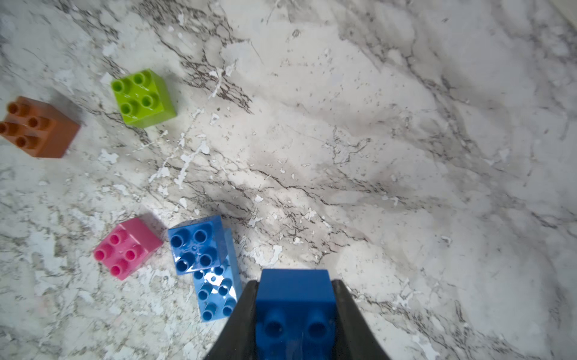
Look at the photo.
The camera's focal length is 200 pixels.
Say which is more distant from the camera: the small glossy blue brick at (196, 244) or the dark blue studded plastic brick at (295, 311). The small glossy blue brick
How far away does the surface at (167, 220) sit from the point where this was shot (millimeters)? Approx. 179 mm
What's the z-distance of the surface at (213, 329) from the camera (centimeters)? Approx. 18.6 cm
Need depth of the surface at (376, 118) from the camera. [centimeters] Approx. 18.3 cm
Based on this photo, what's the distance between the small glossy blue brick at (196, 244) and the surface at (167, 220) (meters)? Approx. 0.056 m
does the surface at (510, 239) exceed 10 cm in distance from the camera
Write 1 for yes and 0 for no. 1
